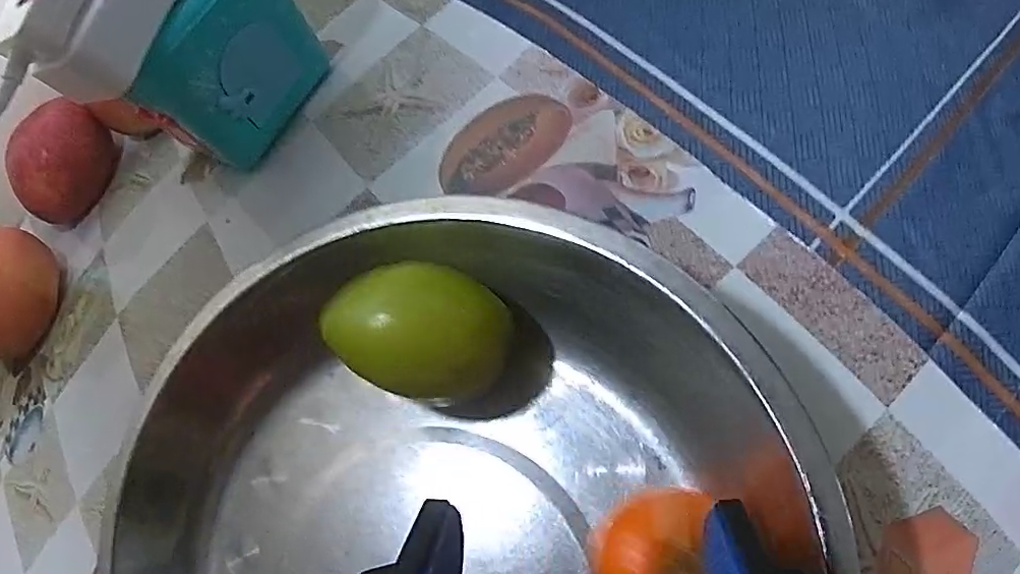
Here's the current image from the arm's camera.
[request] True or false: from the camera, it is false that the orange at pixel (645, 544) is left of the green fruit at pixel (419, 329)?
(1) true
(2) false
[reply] 1
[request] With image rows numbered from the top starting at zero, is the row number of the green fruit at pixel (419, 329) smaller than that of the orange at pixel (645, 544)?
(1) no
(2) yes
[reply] 2
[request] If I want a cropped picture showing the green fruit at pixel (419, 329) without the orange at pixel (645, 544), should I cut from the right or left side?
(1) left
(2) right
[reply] 2
